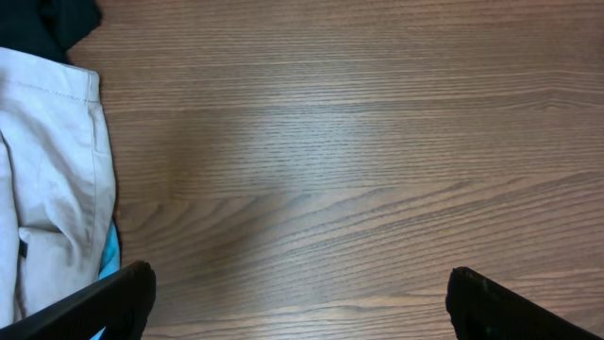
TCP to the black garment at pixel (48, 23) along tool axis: 21.9 cm
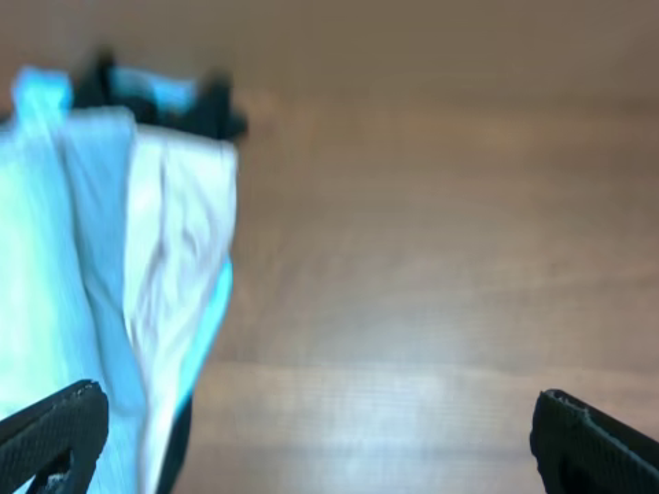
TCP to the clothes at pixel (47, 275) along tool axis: 27.3 cm
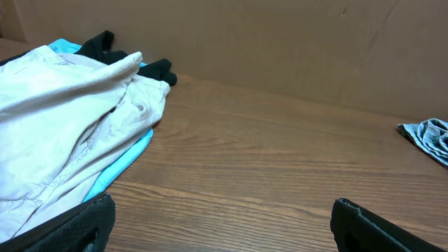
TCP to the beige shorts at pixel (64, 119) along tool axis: 17.9 cm
